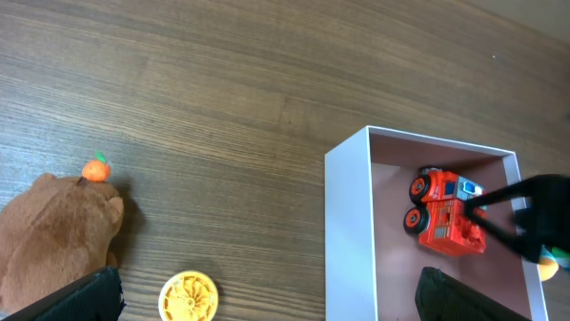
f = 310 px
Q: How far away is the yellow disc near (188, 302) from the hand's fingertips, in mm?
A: Measured at the fingertips, my distance to the yellow disc near (188, 302) is 204 millimeters.
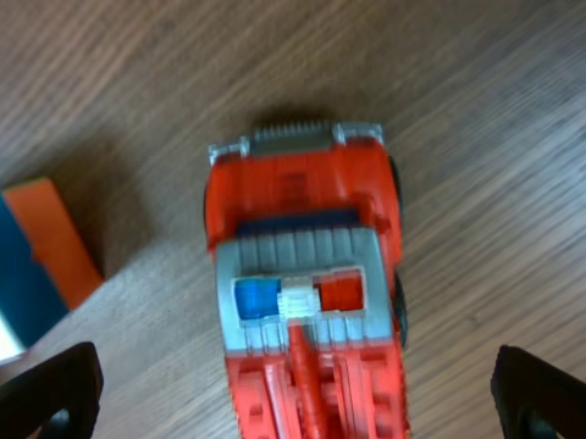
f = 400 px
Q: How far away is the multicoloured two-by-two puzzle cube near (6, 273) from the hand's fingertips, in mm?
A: Measured at the fingertips, my distance to the multicoloured two-by-two puzzle cube near (6, 273) is 98 millimeters.
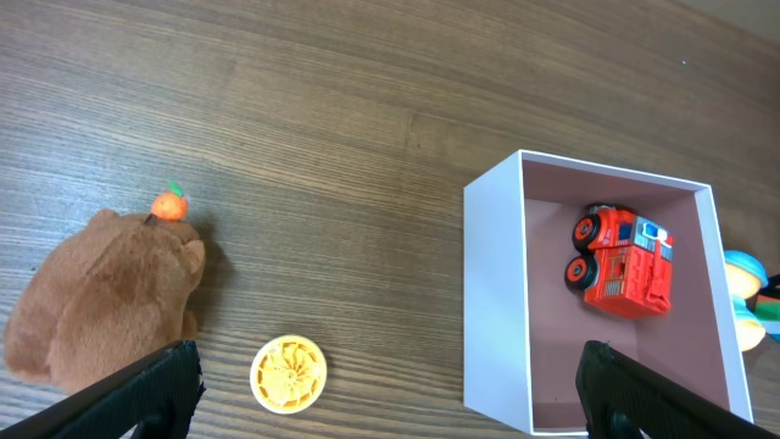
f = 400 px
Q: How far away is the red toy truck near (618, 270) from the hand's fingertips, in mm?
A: Measured at the fingertips, my distance to the red toy truck near (618, 270) is 315 millimeters.
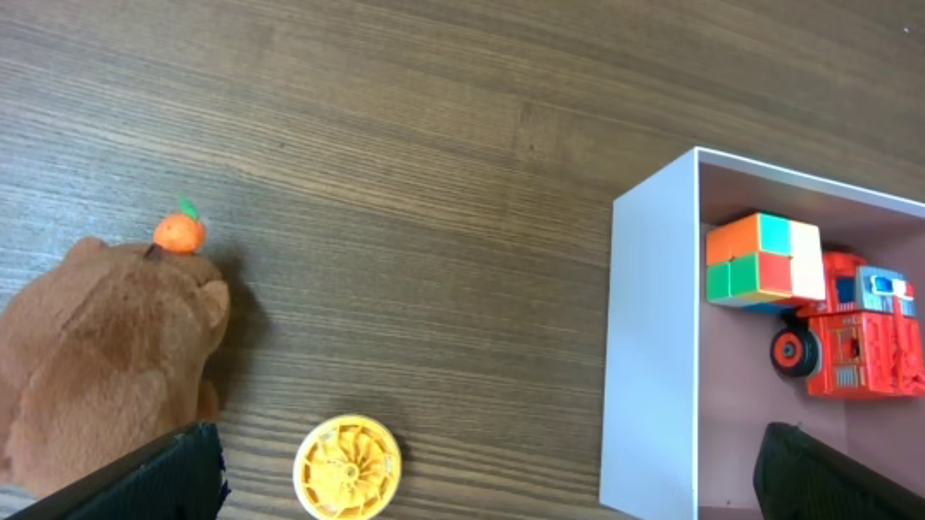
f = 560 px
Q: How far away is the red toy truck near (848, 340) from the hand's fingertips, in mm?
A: Measured at the fingertips, my distance to the red toy truck near (848, 340) is 325 millimeters.
